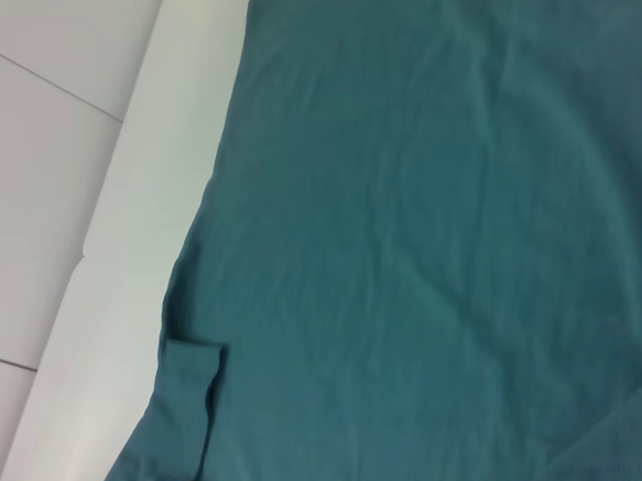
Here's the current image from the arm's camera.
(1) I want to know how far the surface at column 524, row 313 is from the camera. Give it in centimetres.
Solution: 34.8 centimetres
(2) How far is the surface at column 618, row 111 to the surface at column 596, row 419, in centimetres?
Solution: 16.2 centimetres
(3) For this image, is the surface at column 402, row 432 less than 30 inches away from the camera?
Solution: yep
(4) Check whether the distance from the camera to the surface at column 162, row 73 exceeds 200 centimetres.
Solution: nope
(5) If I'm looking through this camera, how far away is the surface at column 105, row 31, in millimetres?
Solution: 1037 millimetres
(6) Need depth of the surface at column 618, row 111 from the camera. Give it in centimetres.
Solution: 35.2 centimetres
